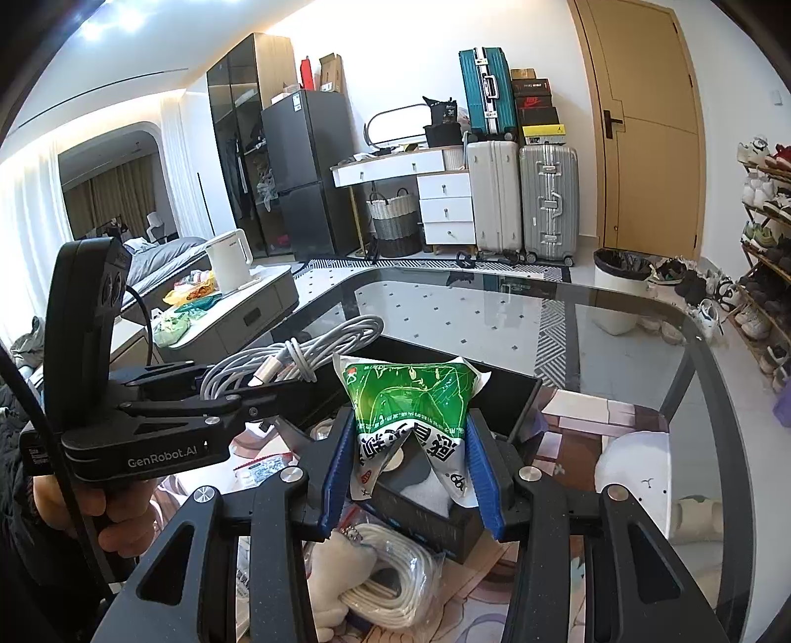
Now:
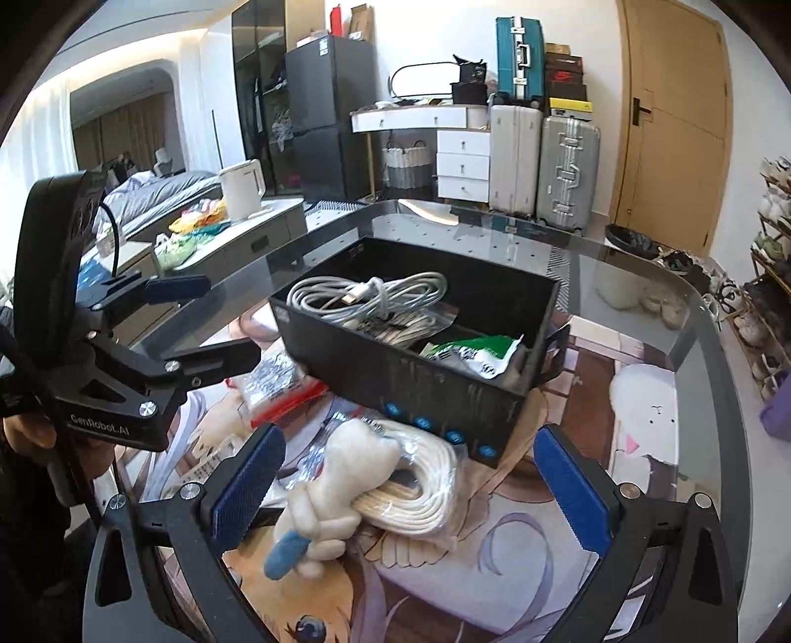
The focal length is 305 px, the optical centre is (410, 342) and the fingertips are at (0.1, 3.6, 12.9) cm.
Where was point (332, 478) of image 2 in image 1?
[320, 578]
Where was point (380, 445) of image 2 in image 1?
[357, 553]
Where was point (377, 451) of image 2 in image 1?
[355, 558]
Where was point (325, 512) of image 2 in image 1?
[317, 605]
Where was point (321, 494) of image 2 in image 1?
[314, 590]
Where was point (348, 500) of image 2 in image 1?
[335, 596]
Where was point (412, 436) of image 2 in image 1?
[387, 542]
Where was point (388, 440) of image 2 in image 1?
[365, 548]
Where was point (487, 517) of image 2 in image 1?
[461, 619]
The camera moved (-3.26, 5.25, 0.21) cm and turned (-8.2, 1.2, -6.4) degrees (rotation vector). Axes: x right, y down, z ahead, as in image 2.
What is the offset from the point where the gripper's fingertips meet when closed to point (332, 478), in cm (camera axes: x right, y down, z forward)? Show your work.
In image 1: (320, 578)
Lens distortion: too large to triangulate
Depth by eye ≈ 13.9 cm
Right of the camera ≈ -3.9 cm
Down from the camera ≈ 6.8 cm
From the fingertips = (right, down, depth) - fingertips = (-3.9, 6.8, 13.9) - (0.1, 3.6, 12.9) = (-4.0, 3.2, 1.0) cm
Between the fingers? no
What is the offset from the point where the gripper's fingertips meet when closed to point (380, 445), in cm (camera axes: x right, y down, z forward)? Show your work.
In image 1: (357, 553)
Lens distortion: too large to triangulate
Depth by eye ≈ 14.7 cm
Right of the camera ≈ -1.5 cm
Down from the camera ≈ 5.2 cm
From the fingertips = (right, down, depth) - fingertips = (-1.5, 5.2, 14.7) - (0.1, 3.6, 12.9) = (-1.6, 1.6, 1.8) cm
Between the fingers? no
